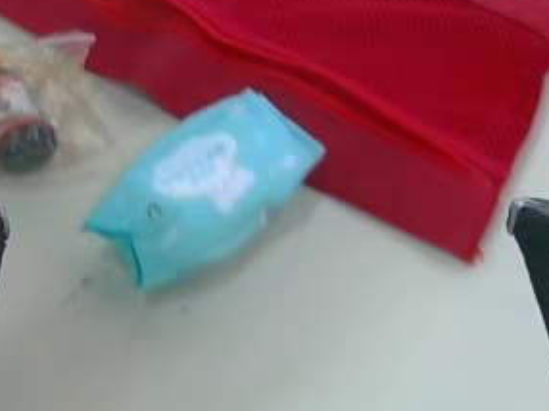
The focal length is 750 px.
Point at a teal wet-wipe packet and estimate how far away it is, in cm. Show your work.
Position in the image: (200, 194)
Edge pixels: (155, 142), (250, 237)
Apparent size = sqrt((250 - 155)^2 + (237 - 142)^2) = 134 px
Physical size: about 5.1 cm
Depth = focal length * physical size / apparent size = 750 * 5.1 / 134 = 28.5 cm
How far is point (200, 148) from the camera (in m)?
0.288
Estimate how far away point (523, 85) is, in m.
0.350
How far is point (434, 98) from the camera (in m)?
0.338
